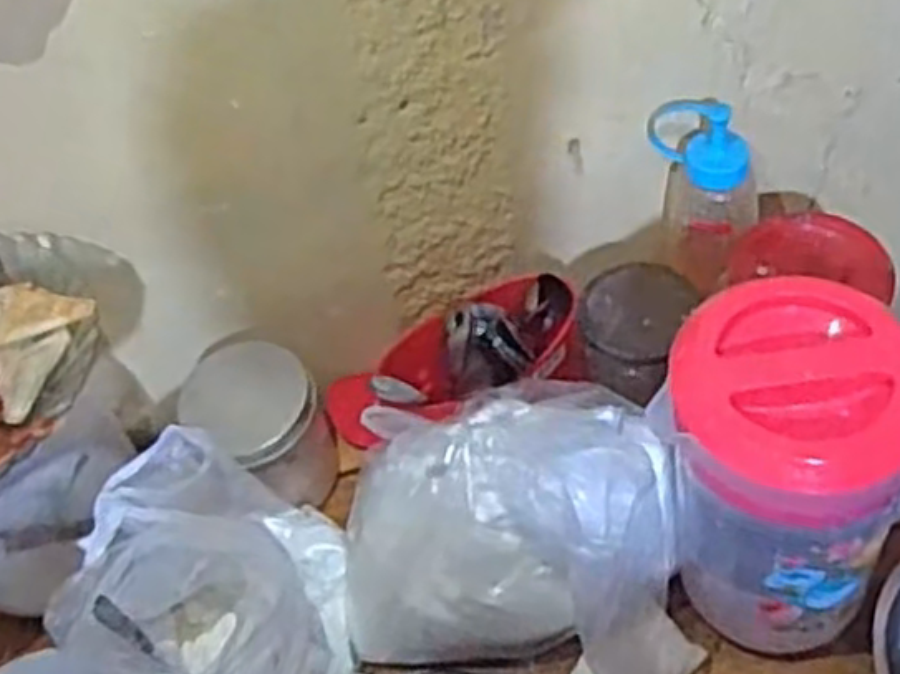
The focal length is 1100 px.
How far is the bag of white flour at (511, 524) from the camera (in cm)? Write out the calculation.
Edge pixels: (347, 524), (674, 524)
Physical size ≈ 19.6 cm
Size in pixels = 674 - 347 = 327 px
Distance from the camera = focal length × physical size / size in pixels = 1100 × 19.6 / 327 = 65.9 cm
